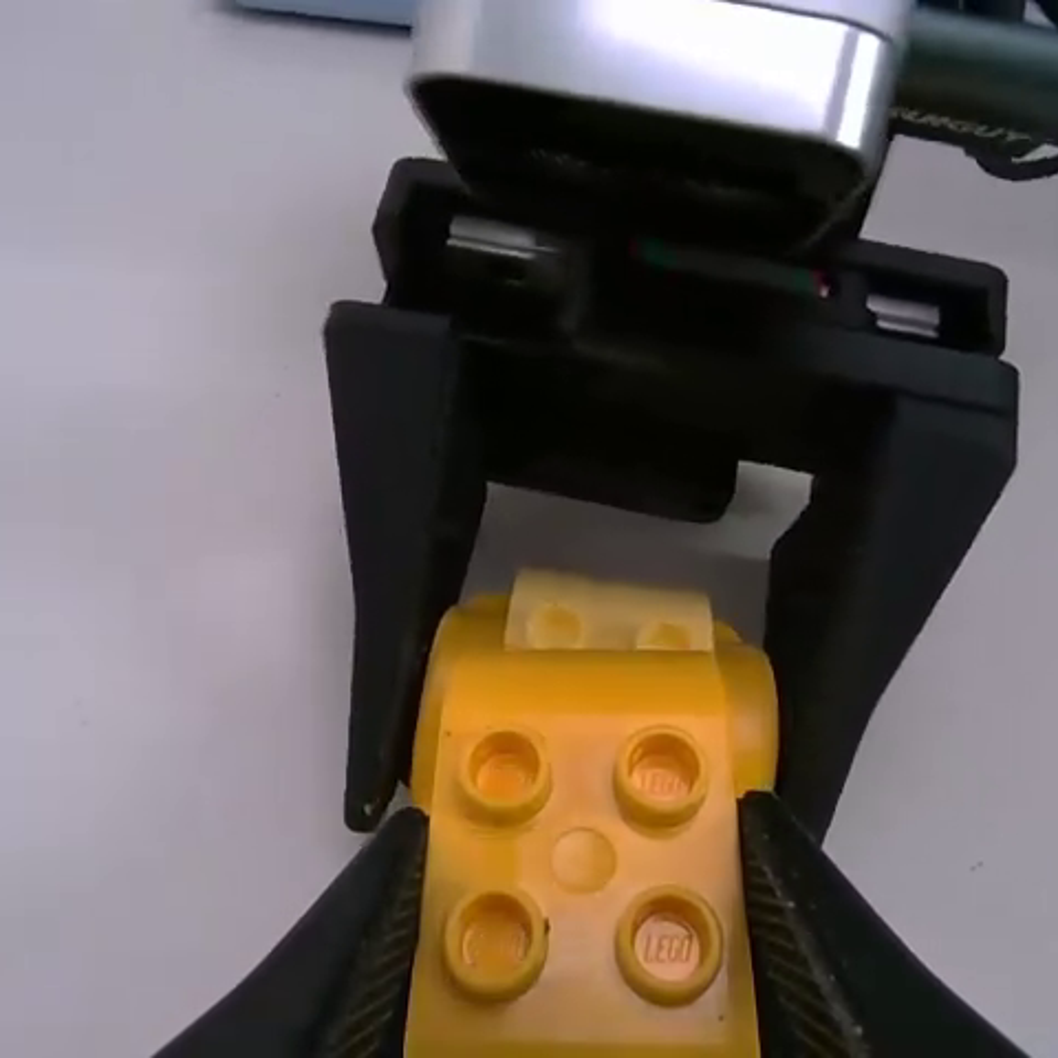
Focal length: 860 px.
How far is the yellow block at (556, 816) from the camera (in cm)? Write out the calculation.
Real size ≈ 3.0 cm
Edges: (431, 814), (735, 821)
Size in pixels = √((735 − 431)² + (821 − 814)²) = 304 px
Depth = focal length × real size ÷ size in pixels = 860 × 3.0 ÷ 304 = 8.5 cm
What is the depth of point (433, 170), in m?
0.132
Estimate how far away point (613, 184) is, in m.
0.099
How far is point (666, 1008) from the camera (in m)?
0.076
